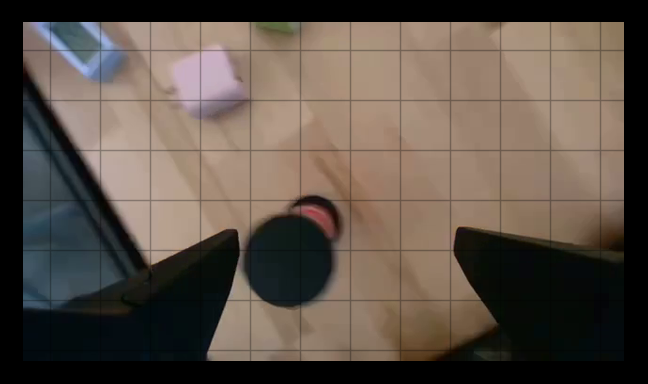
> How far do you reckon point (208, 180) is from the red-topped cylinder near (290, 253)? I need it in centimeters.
14.3
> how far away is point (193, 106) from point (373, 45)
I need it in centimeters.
14.3
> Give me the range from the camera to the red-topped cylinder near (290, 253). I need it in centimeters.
14.3
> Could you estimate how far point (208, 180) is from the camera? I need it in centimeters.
25.5
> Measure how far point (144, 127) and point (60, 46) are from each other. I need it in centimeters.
8.8
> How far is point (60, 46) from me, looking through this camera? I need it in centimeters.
24.5
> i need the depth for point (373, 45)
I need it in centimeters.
23.3
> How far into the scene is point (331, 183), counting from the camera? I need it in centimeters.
24.3
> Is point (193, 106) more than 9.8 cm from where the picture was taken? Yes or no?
yes
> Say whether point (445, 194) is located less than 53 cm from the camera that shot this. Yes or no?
yes
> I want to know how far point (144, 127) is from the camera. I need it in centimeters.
25.8
